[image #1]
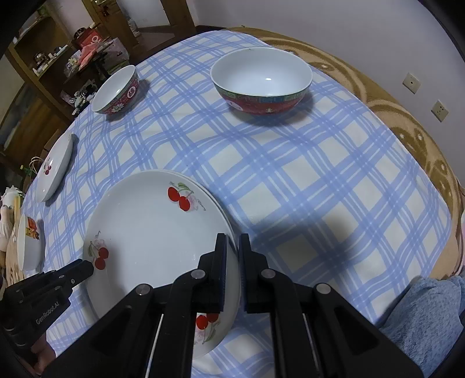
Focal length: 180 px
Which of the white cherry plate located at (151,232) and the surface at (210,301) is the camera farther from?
The white cherry plate located at (151,232).
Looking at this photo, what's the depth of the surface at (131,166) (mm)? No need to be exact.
204 millimetres.
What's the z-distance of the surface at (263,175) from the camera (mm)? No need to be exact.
160 millimetres.
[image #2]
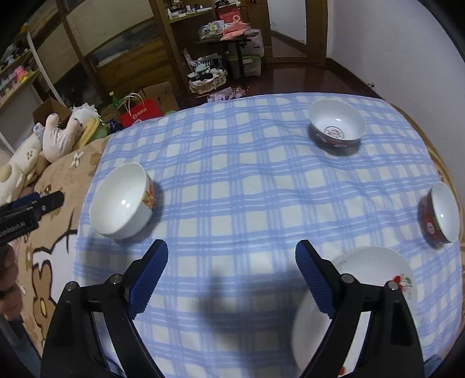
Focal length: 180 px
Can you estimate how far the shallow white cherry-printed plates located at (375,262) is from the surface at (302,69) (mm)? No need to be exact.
1977 millimetres.
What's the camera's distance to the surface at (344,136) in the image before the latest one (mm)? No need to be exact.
168 millimetres.
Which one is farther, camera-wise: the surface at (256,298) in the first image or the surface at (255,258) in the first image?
The surface at (255,258) in the first image.
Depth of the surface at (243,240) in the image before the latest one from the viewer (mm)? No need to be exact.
111 millimetres.
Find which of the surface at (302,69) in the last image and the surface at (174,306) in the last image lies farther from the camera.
The surface at (302,69) in the last image.
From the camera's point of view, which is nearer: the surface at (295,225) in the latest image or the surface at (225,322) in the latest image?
The surface at (225,322) in the latest image.
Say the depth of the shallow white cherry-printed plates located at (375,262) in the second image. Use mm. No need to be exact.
167 millimetres.
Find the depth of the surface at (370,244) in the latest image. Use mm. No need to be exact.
190 millimetres.
